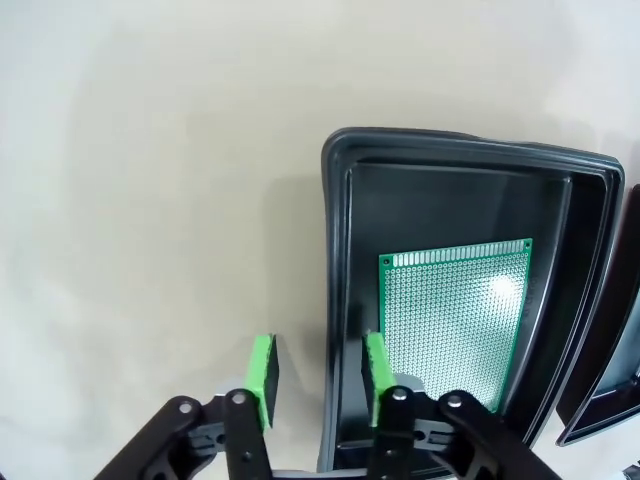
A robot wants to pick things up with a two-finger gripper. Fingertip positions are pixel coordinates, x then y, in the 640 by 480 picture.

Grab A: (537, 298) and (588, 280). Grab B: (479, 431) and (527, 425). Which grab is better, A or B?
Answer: A

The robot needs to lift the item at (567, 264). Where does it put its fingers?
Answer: [[545, 207], [593, 114]]

